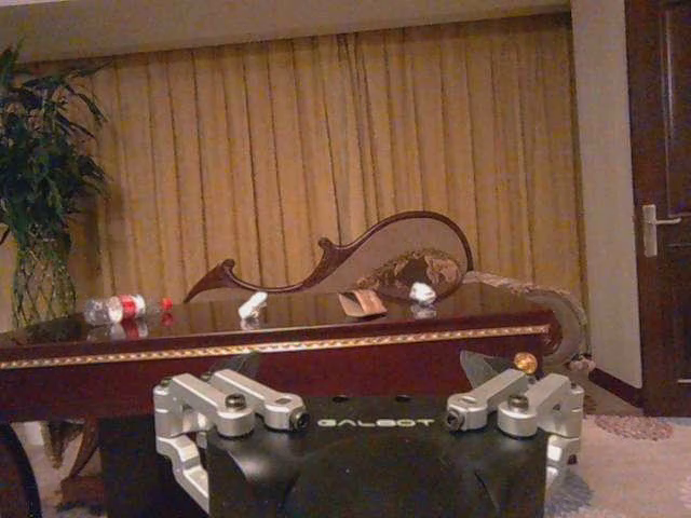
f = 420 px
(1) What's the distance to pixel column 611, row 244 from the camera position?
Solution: 7.3 feet.
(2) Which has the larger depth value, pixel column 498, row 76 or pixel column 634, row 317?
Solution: Pixel column 498, row 76.
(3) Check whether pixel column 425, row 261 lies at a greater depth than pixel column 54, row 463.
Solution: Yes.
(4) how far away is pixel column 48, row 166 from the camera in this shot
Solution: 6.9 feet.
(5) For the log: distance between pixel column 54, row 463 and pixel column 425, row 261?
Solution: 5.8 feet.
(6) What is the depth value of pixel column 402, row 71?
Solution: 9.4 feet.
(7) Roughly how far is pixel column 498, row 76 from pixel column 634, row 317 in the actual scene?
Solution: 5.8 feet.
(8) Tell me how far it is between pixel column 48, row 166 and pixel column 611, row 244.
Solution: 9.6 feet.
